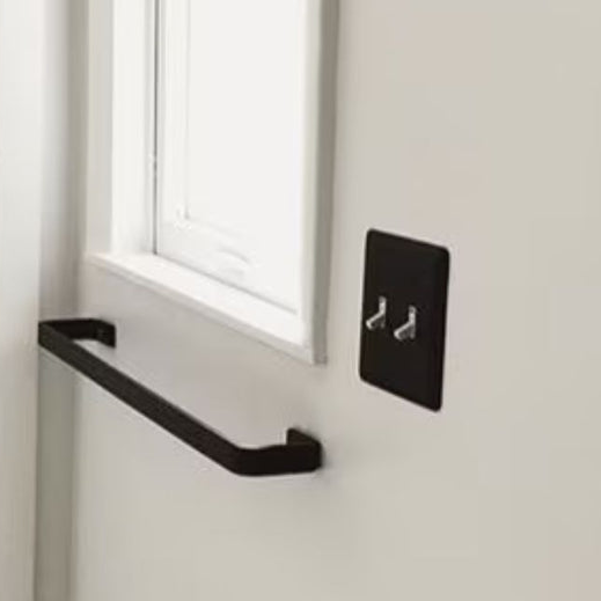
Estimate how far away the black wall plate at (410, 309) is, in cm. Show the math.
Edges: (408, 236), (399, 398)
True span ≈ 10.6 cm
Span in the image = √((408 − 399)² + (398 − 236)²) = 162 px
Focal length ≈ 1640 px
Distance = focal length × true span / span in the image = 1640 × 10.6 / 162 = 107.3 cm
